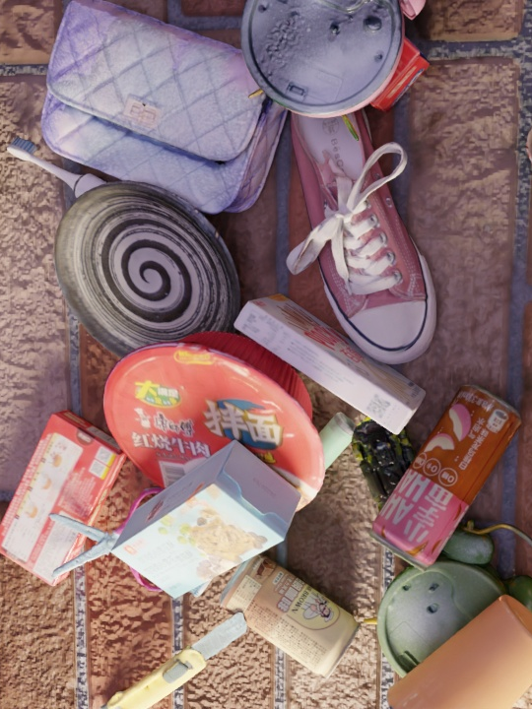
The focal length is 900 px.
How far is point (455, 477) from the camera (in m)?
0.69
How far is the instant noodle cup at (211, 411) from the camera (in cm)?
74.9
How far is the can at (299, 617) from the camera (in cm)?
79.1
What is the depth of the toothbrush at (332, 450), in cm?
80.1
